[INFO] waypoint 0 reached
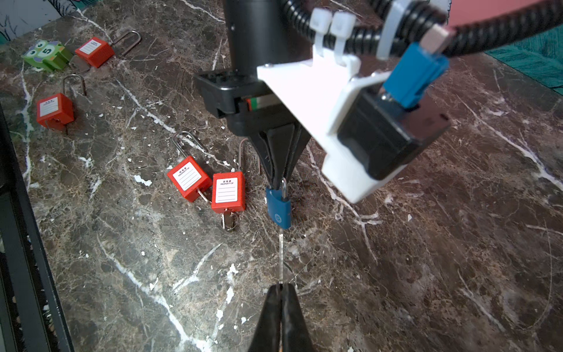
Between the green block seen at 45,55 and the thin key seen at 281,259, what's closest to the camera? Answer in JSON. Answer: {"answer": "thin key"}
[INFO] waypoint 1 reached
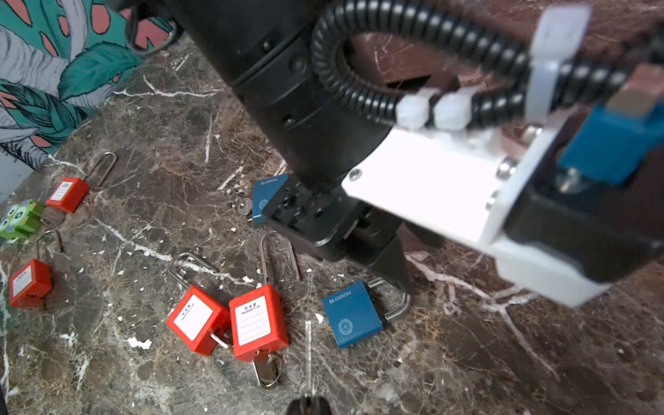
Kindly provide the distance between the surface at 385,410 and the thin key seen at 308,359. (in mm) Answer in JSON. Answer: {"answer_mm": 62}
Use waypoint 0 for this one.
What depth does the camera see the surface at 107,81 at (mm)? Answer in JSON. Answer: {"answer_mm": 360}
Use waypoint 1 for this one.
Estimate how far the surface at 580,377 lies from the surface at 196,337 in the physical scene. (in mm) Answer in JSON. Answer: {"answer_mm": 257}
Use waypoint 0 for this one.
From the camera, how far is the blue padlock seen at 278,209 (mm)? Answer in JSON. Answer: {"answer_mm": 208}
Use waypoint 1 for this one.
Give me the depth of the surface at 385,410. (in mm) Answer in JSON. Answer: {"answer_mm": 192}
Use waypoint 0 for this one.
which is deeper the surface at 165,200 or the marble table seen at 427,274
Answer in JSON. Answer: {"answer": "surface at 165,200"}
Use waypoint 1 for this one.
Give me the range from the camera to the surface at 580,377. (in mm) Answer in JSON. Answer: {"answer_mm": 179}
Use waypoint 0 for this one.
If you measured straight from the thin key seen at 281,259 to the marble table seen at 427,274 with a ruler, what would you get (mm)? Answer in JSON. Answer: {"answer_mm": 167}
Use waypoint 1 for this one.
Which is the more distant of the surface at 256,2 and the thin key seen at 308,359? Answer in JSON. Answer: {"answer": "thin key seen at 308,359"}
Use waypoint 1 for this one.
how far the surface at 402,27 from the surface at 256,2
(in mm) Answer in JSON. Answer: {"answer_mm": 48}
